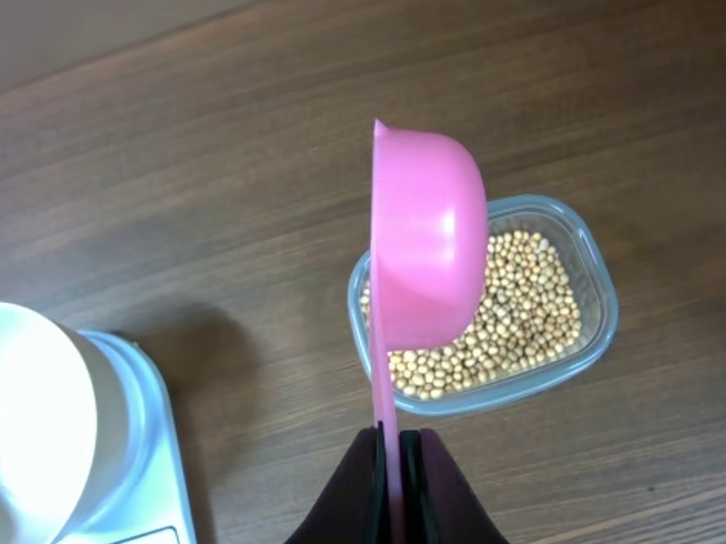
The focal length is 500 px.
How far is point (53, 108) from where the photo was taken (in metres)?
0.490

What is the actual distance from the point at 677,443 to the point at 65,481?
426mm

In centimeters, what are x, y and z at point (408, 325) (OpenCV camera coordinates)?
(1.1, 1.3, 12.3)

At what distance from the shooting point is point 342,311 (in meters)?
0.393

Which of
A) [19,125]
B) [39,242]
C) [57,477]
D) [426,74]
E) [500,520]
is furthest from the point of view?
[19,125]

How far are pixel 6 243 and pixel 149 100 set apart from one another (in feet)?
0.587

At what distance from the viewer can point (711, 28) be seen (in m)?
0.394

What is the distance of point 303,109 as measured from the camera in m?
0.442

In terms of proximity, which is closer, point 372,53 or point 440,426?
point 440,426

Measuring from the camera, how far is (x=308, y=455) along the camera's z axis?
1.221 feet

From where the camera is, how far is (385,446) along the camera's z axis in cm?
8.0

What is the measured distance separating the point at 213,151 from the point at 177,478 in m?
0.267

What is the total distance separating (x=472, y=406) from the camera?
293 millimetres

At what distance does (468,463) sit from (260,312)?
195 millimetres

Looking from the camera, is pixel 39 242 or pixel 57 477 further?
pixel 39 242

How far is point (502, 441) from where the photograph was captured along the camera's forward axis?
350 mm

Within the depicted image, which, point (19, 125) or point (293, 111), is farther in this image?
point (19, 125)

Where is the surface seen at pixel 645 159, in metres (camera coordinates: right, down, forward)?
(0.224, -0.090, 0.378)

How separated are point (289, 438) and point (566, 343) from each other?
0.212 metres

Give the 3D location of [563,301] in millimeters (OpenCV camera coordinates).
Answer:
(137, 21, 332)

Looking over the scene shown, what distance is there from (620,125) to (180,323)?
0.391m

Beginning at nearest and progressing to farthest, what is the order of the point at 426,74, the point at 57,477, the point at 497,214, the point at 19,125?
1. the point at 497,214
2. the point at 57,477
3. the point at 426,74
4. the point at 19,125

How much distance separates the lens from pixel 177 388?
1.320 ft
